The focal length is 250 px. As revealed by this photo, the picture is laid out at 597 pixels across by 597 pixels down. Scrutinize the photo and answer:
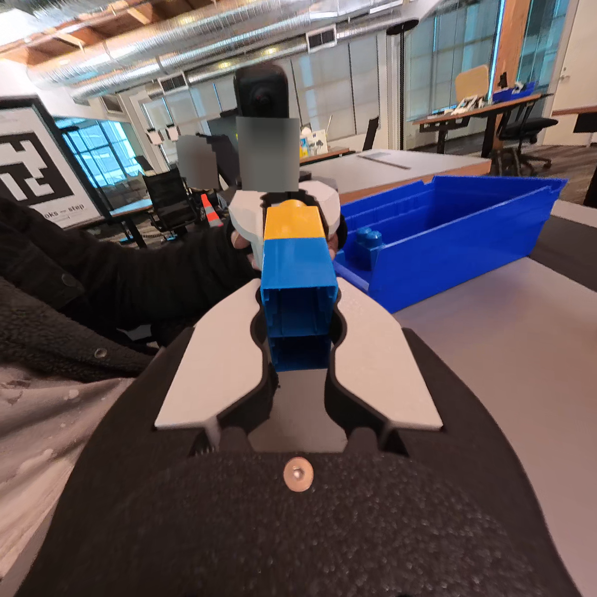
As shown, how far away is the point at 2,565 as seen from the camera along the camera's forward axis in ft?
0.626

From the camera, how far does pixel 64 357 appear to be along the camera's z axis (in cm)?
28.7

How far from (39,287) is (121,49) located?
6.195m

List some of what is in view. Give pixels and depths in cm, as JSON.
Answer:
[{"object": "blue block", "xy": [368, 239], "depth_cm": 41.3}, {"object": "grey table", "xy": [484, 339], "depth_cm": 26.2}, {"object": "yellow block", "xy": [292, 224], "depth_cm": 13.6}]

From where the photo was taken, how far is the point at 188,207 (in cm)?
337.8

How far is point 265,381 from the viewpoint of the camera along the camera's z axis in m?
0.072

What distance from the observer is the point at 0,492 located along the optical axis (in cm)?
20.8

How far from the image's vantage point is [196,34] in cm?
421.8

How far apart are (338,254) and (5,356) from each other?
428mm

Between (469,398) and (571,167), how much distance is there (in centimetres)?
459.5

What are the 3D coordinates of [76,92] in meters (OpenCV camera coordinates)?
(-4.058, -3.764, 4.569)

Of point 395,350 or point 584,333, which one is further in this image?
point 584,333

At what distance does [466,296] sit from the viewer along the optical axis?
326mm

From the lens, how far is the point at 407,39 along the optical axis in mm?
4951

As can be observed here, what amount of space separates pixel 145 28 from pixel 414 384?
6420 mm

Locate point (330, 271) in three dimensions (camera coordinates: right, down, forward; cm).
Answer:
(1.4, -1.2, 11.0)

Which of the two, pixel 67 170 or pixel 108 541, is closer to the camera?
pixel 108 541

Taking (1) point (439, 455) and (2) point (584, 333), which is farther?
(2) point (584, 333)
